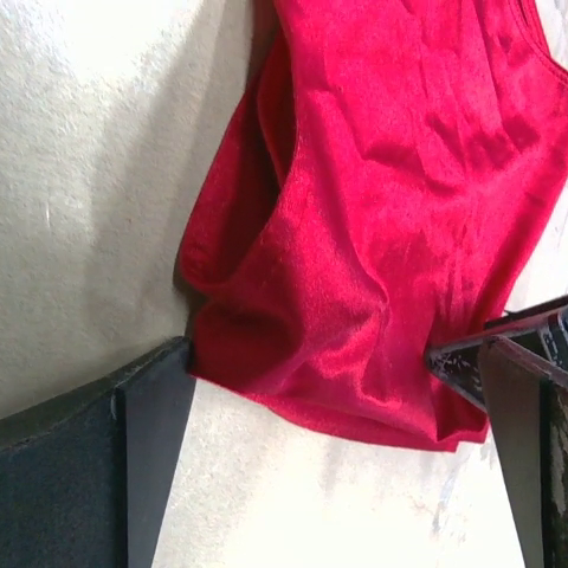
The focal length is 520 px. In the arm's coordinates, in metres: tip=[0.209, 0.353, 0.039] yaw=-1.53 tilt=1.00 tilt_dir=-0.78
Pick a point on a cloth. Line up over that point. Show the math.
Cloth: at (413, 115)
Spot straight below the gripper: (304, 334)
Offset right in the image ≈ 0.083 m
Offset up in the image ≈ 0.067 m
Image right, in the arm's axes = (cos(yaw), sin(yaw)) = (cos(-1.53), sin(-1.53)) = (0.041, -0.999)
Image up, in the arm's axes = (-sin(yaw), cos(yaw)) = (0.999, 0.041)
Move = offset right × image right + offset up × image up = 0.083 × (0.041, -0.999) + 0.067 × (0.999, 0.041) = (0.070, -0.080) m
New position = tip + move = (0.209, 0.353) + (0.070, -0.080) = (0.279, 0.273) m
Length of the move = √(0.070² + (-0.080)²) = 0.106 m
Lined up before the move (within 0.02 m)? 0.106 ≥ 0.02, so no
